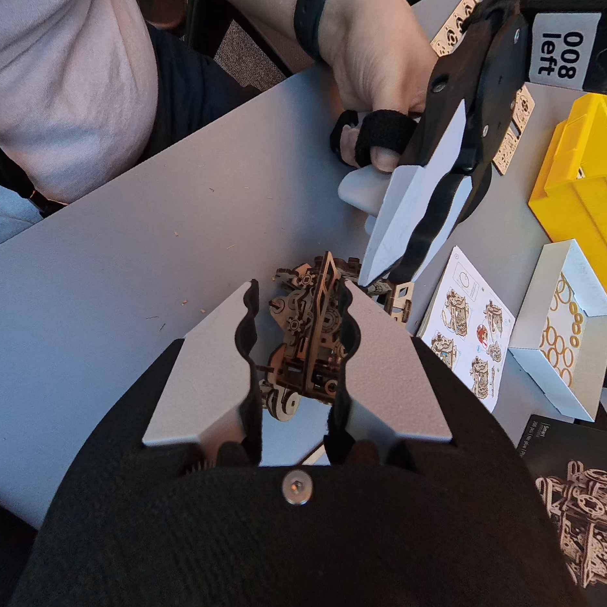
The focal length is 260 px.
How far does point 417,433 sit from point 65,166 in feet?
0.85

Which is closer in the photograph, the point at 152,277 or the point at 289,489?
the point at 289,489

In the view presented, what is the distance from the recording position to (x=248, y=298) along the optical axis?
0.12 metres

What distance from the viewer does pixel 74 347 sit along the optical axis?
0.14m

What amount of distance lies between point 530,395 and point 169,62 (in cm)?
59.8

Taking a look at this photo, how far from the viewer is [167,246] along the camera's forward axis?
17.0cm

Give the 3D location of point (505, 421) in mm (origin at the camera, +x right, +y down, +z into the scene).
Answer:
(247, 145, 321)

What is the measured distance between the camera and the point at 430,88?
127 millimetres

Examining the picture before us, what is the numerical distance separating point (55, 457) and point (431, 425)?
18.8 cm

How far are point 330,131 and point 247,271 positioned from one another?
150 millimetres

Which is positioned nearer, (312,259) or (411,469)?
(411,469)

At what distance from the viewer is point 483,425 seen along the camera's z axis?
2.56 inches

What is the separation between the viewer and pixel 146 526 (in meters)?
0.04

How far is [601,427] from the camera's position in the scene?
17.08 inches

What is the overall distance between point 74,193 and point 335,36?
0.22 metres

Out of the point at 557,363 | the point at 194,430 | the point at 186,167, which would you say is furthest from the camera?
the point at 557,363

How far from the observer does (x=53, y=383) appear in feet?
0.46

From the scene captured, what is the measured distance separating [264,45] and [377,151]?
0.31 m

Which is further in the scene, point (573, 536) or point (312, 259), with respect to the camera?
point (573, 536)

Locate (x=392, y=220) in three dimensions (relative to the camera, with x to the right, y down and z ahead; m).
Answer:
(0.046, -0.043, 0.136)

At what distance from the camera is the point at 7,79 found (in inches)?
5.57

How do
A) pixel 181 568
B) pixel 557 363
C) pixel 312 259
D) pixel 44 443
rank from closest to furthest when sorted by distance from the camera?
1. pixel 181 568
2. pixel 44 443
3. pixel 312 259
4. pixel 557 363

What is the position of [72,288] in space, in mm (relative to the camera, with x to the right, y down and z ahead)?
(-131, -8, 147)
